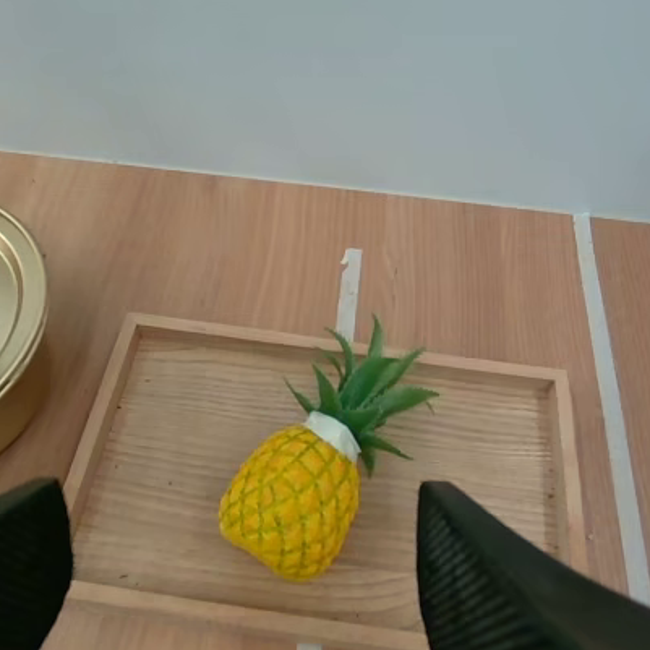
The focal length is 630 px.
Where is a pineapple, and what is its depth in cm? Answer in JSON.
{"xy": [289, 503], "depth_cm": 27.1}
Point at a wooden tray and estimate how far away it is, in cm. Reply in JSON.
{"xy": [192, 393], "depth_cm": 36.3}
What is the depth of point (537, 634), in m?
0.07
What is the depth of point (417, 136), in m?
0.42
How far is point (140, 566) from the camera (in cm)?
30.9
